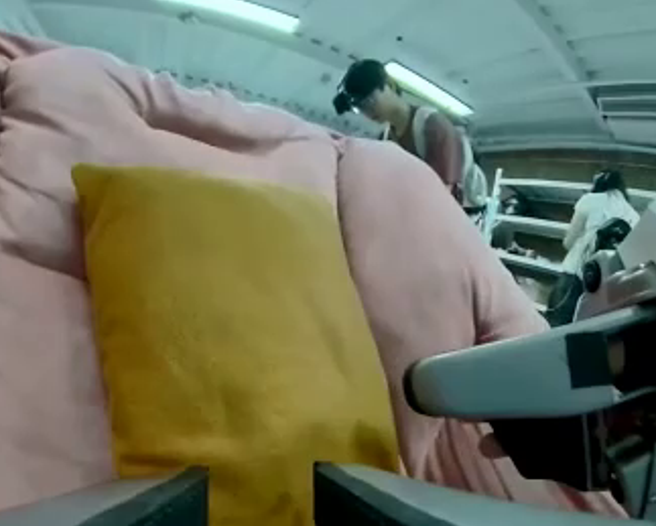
- Let me know the depth of the spot at pixel (275, 33).
- 311.5 cm.
- how far apart the spot at pixel (492, 139) and the spot at pixel (59, 464)
- 561.5 cm.
- Given 5 cm, is the spot at pixel (59, 464) nearer the camera than that?
- No.
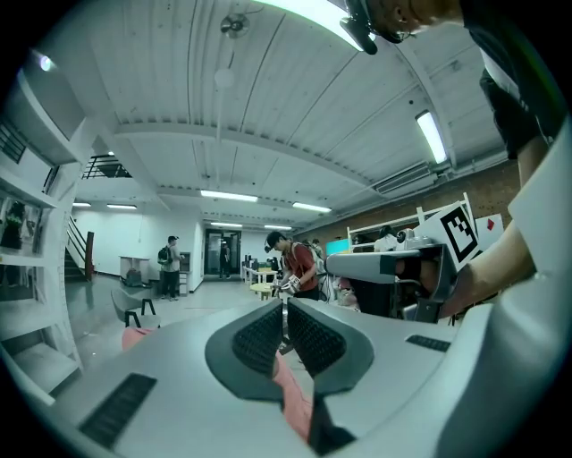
- Let me know the depth of the spot at pixel (251, 294).
- 408.1 cm.
- how far apart the spot at pixel (337, 216) and the spot at pixel (307, 110)
- 400.4 cm.
- Given 200 cm, is the spot at pixel (262, 203) nearer the camera than that?
- No.
